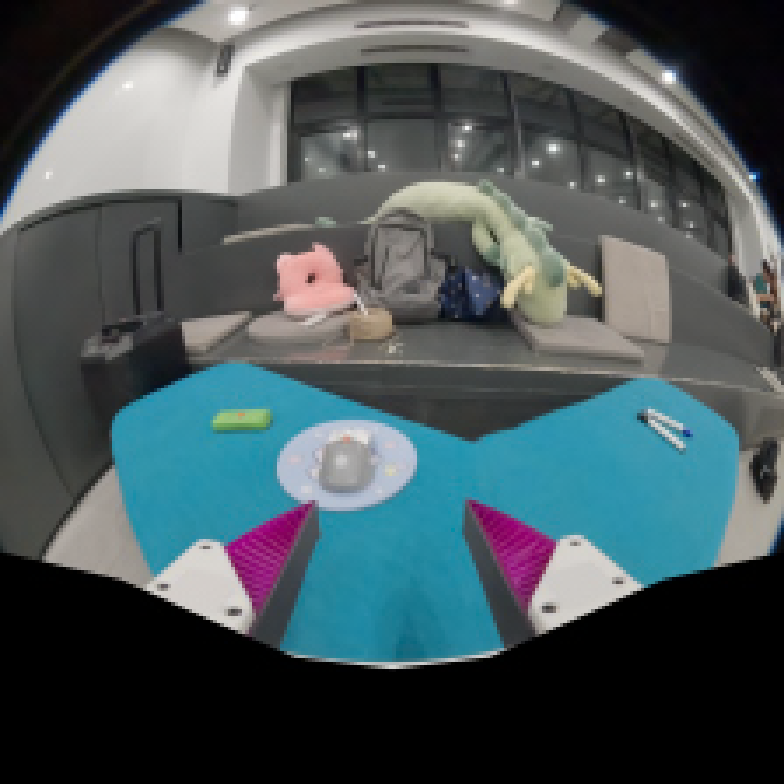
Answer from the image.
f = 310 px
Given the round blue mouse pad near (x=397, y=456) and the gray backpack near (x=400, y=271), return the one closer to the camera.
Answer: The round blue mouse pad
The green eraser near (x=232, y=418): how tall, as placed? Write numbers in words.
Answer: Two centimetres
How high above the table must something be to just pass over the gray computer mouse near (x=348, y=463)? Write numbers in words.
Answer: Five centimetres
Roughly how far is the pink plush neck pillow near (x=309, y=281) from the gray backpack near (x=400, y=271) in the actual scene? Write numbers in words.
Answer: Forty-two centimetres
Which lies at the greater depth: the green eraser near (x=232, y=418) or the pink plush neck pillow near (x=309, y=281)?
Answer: The pink plush neck pillow
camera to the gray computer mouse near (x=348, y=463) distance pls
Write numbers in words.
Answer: Thirty-six centimetres
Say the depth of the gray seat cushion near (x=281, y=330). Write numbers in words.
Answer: Ninety-eight centimetres
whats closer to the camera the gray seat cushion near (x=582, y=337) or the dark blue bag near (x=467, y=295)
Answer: The gray seat cushion
